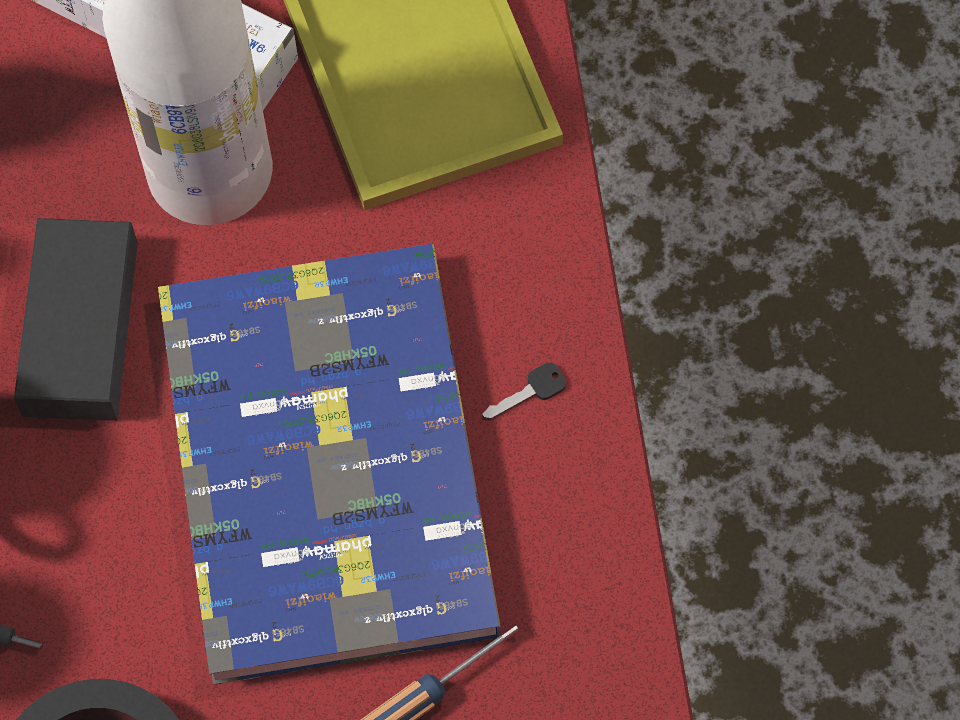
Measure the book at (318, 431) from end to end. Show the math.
Real size ~ 23.9 cm
Edges: (292, 266), (356, 660)
Size in the image = sqrt((356 - 292)**2 + (660 - 266)**2) = 399 px
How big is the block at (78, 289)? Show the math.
Real size ~ 11.8 cm
Edges: (64, 418), (87, 220)
Size in the image = sqrt((87 - 64)**2 + (418 - 220)**2) = 199 px
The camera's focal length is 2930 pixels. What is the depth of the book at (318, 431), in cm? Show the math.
Distance = focal length * real size / size in the image = 2930 * 23.9 / 399 = 175.5 cm
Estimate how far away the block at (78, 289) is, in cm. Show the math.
Distance = focal length * real size / size in the image = 2930 * 11.8 / 199 = 173.7 cm
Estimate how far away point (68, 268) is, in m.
1.706
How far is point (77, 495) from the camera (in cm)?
168.2
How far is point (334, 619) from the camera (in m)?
1.627
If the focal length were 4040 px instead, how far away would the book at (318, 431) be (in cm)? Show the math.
Distance = focal length * real size / size in the image = 4040 * 23.9 / 399 = 242.0 cm
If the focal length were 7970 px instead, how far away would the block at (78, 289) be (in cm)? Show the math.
Distance = focal length * real size / size in the image = 7970 * 11.8 / 199 = 472.6 cm
